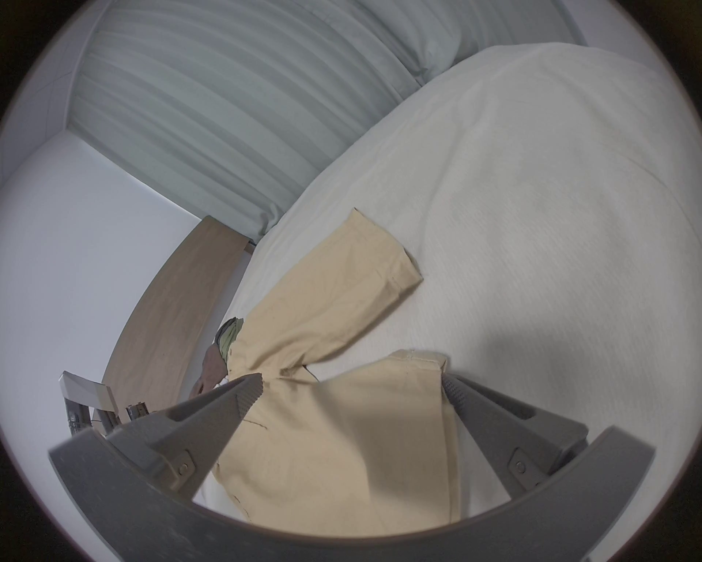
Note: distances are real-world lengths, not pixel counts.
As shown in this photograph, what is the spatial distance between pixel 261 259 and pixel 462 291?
92.7 centimetres

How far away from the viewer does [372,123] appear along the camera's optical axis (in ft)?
2.679

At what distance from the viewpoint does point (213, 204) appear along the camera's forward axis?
3.566 ft

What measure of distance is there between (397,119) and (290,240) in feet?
1.892

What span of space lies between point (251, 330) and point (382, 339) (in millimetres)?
292

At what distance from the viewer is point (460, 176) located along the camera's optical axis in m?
0.171

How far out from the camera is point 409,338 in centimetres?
13.4

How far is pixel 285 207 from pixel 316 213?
2.608 feet

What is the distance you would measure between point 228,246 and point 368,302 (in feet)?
4.550

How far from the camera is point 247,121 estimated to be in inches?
29.85

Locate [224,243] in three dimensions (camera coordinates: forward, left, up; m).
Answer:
(1.183, 0.888, 0.279)

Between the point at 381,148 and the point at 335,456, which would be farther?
the point at 381,148

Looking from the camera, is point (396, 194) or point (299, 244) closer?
point (396, 194)

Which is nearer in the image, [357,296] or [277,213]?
[357,296]

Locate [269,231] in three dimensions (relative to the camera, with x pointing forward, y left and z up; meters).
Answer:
(1.258, 0.565, 0.366)

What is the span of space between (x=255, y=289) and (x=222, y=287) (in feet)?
1.995

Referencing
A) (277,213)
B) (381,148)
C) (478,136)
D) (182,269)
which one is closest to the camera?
(478,136)

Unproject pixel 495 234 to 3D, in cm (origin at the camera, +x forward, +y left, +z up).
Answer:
(11.5, -10.7, 3.5)

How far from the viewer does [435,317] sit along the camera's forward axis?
0.127 m

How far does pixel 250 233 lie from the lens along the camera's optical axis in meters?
1.271

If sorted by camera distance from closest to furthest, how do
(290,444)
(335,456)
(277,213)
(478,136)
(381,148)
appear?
1. (335,456)
2. (290,444)
3. (478,136)
4. (381,148)
5. (277,213)

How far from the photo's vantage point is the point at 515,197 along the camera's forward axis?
11.3cm

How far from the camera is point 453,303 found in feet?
0.397
